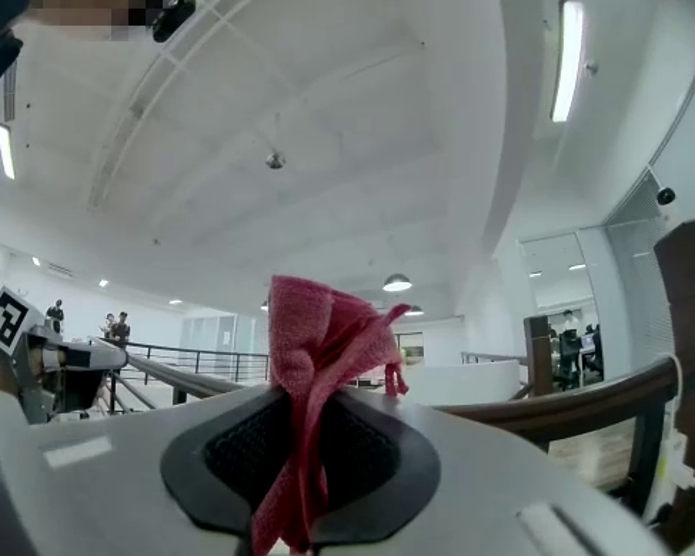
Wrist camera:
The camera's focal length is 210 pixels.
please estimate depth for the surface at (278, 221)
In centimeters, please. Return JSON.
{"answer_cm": 377}

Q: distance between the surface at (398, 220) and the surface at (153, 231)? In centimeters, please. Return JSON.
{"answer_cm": 494}

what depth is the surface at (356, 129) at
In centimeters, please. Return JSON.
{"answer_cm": 220}

